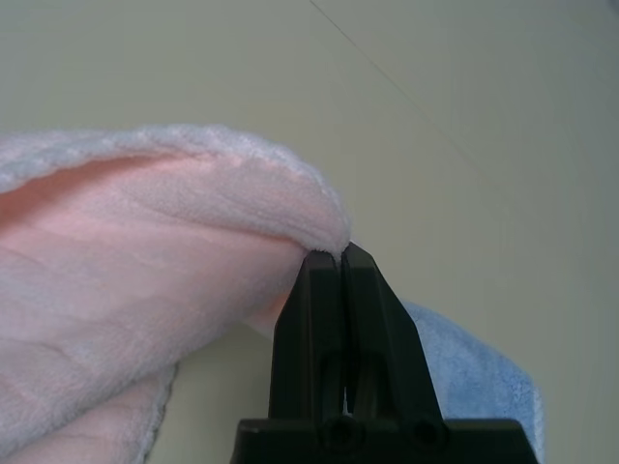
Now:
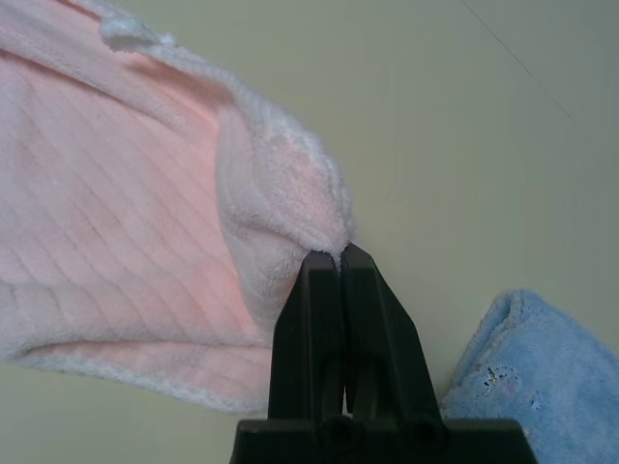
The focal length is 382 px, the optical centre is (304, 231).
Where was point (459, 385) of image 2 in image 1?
hidden
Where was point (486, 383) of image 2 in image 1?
hidden
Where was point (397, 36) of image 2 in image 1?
[209, 21]
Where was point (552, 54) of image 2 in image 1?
[379, 29]
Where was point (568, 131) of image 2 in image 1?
[407, 113]
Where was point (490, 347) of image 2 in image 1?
hidden
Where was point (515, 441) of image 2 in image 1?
on the gripper
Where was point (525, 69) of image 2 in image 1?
[357, 48]
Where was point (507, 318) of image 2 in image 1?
hidden
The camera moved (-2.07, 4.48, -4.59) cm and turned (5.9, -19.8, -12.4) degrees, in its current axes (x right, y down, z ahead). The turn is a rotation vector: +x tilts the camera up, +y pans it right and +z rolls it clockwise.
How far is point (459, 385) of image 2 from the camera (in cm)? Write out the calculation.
In image 1: hidden, so can't triangulate
Estimated depth ≈ 18.8 cm
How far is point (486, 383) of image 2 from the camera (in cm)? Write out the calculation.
In image 1: hidden, so can't triangulate
Estimated depth ≈ 18.1 cm
